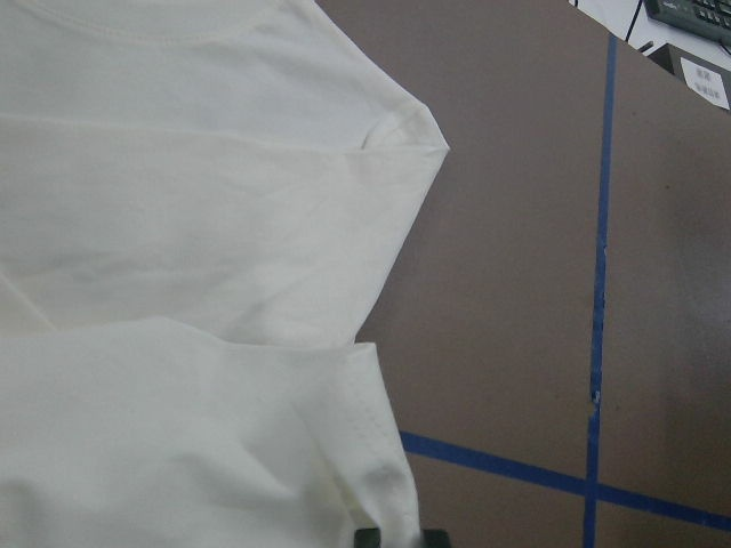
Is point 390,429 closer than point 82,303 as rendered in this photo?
Yes

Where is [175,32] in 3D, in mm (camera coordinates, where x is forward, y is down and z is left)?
(286, -132, 103)

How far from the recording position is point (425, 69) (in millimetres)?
364

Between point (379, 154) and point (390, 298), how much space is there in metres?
0.091

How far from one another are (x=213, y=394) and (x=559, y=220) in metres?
0.274

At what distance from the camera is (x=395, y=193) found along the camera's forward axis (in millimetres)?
324

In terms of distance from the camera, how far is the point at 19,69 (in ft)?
0.803

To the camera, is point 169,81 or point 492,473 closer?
point 169,81

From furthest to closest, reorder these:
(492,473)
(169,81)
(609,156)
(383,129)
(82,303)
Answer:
(609,156)
(383,129)
(492,473)
(169,81)
(82,303)

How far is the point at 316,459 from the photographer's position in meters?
0.207

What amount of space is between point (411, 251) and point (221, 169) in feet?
0.387

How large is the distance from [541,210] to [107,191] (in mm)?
279

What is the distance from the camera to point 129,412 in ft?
0.698

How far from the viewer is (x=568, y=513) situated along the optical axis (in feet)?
1.045

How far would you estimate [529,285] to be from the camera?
1.162 ft

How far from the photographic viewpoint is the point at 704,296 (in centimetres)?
44.1

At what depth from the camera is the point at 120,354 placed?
22.0 cm

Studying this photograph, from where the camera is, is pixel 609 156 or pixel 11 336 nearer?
pixel 11 336

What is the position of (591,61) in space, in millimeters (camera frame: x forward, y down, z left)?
(456, -186, -194)

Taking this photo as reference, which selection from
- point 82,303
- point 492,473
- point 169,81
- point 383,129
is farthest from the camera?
point 383,129

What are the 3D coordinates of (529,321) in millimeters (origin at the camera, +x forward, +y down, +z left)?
(346, 29, -106)

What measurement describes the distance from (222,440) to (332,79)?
22.0 cm

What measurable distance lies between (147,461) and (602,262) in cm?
33.1
